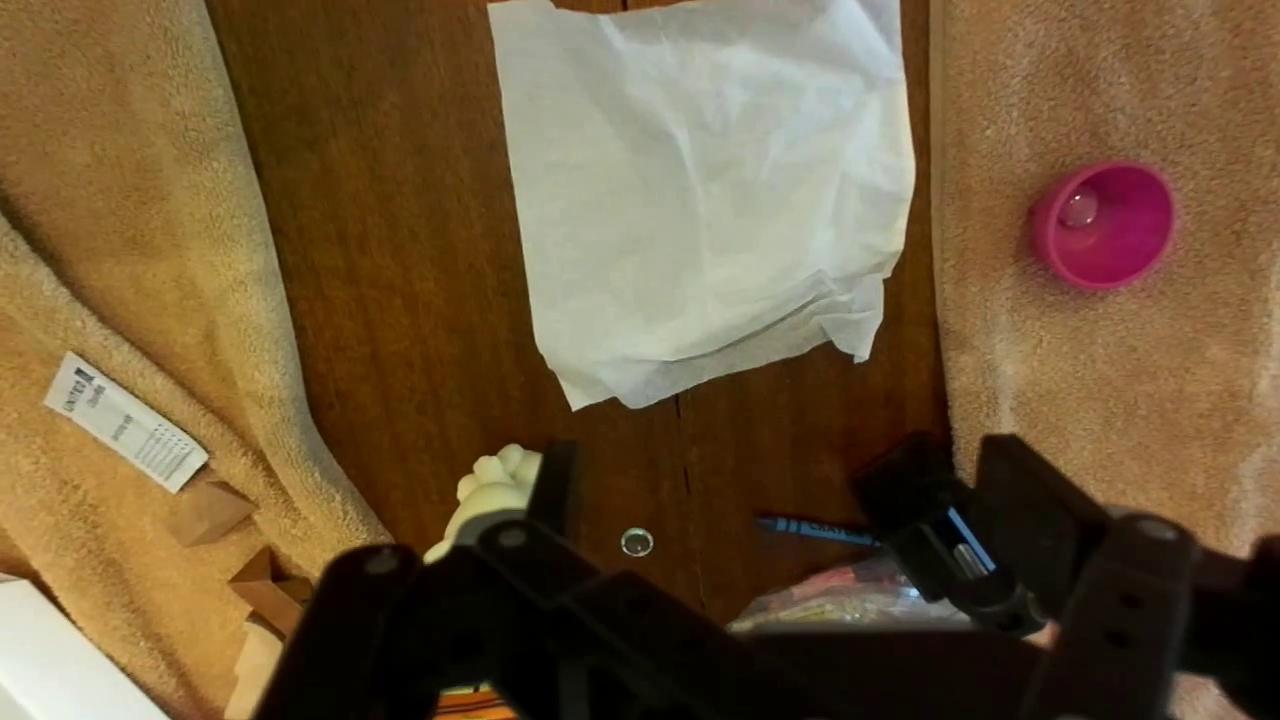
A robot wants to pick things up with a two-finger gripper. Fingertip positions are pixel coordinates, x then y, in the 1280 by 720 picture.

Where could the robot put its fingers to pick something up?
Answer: [[1045, 294], [1124, 134]]

